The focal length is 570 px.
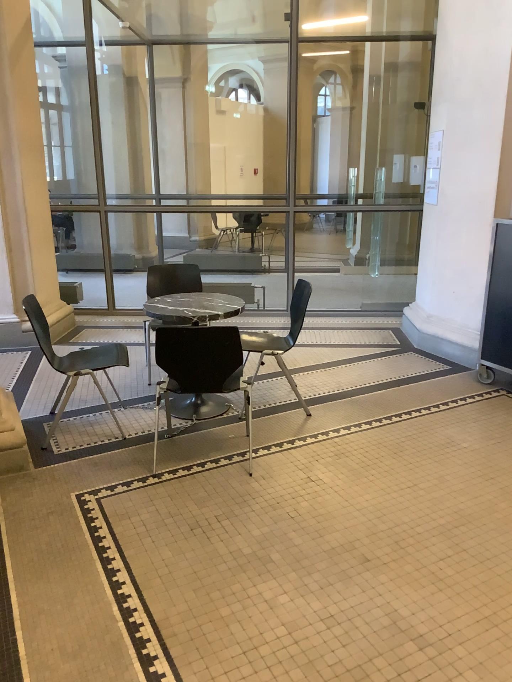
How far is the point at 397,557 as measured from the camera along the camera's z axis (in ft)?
7.58

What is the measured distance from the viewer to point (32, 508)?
264 cm

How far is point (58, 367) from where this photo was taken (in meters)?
3.38

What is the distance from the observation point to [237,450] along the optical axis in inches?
126

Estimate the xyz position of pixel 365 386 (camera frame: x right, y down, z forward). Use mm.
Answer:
(799, 382, 4102)

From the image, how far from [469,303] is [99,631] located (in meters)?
3.68

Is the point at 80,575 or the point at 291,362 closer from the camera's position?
the point at 80,575

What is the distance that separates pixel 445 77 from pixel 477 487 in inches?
123

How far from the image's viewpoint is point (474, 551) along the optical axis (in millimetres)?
2334

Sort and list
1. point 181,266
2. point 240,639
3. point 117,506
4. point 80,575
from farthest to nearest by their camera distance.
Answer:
point 181,266, point 117,506, point 80,575, point 240,639

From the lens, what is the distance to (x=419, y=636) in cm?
192

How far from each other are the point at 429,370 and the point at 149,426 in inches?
87.9

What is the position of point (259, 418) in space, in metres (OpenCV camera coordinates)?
(0.02, 0.54, 3.61)

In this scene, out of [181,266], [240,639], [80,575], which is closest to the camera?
[240,639]

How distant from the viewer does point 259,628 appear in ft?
6.43

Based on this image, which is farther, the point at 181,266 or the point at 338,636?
the point at 181,266

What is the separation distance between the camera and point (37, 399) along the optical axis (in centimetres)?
384

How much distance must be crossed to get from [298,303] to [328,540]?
5.25 ft

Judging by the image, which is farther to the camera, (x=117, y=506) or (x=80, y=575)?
(x=117, y=506)

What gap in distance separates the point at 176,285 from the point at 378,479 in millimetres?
2278

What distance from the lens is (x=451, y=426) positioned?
348cm

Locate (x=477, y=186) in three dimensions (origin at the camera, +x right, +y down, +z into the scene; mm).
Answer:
(1708, -1130, 4355)

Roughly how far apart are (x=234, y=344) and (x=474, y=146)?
271cm
